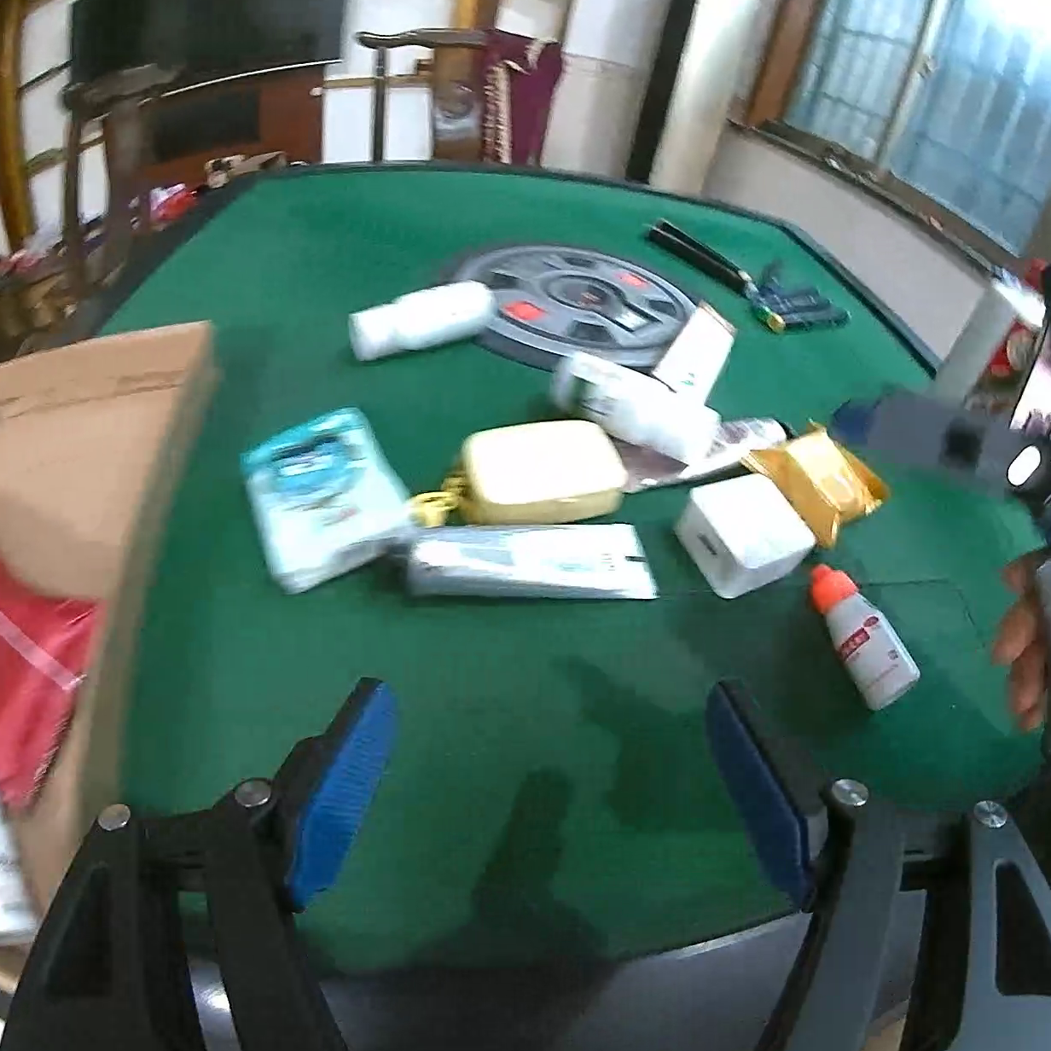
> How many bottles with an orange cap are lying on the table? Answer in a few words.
Just one
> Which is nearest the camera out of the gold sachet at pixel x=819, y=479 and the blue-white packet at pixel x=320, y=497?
The blue-white packet.
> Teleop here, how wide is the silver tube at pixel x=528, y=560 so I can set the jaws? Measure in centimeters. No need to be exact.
3 cm.
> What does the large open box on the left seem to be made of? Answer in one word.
Cardboard
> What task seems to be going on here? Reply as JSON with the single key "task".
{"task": "picking up small items from a table with a gripper, perhaps to put them in a box"}
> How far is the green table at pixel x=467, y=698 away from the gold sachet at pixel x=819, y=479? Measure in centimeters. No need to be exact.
20 cm.
